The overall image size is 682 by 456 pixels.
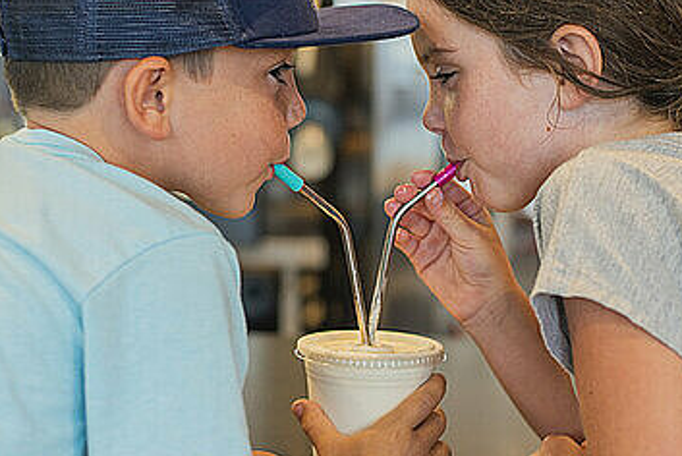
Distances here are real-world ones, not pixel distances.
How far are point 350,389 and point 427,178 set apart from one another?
291 mm

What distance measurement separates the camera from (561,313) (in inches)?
40.2

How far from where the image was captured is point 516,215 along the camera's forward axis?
299 cm

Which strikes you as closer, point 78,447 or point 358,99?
point 78,447

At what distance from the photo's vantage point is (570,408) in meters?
1.20

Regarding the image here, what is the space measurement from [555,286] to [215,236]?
0.76 feet

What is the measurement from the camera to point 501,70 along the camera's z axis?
1107 millimetres

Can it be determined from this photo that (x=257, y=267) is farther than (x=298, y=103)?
Yes

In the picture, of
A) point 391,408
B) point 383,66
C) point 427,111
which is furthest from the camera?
point 383,66

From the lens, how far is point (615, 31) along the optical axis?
1065 mm

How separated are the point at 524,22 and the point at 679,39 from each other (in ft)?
0.41

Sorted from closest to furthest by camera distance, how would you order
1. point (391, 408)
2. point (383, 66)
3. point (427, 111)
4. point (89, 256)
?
point (89, 256) → point (391, 408) → point (427, 111) → point (383, 66)

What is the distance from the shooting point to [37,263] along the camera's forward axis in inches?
33.4

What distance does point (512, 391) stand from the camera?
1221mm

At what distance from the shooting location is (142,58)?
3.03 feet

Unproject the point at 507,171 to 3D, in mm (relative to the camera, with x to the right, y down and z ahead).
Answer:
(139, -48, 1136)

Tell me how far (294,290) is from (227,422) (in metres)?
2.25

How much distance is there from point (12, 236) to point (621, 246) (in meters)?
0.41

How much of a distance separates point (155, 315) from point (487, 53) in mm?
414

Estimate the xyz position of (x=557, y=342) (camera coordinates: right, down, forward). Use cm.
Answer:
(16, 9, 102)

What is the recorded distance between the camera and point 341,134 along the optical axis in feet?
9.77

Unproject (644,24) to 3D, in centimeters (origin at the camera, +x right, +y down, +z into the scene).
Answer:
(24, -16, 107)

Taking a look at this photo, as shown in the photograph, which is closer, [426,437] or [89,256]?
[89,256]
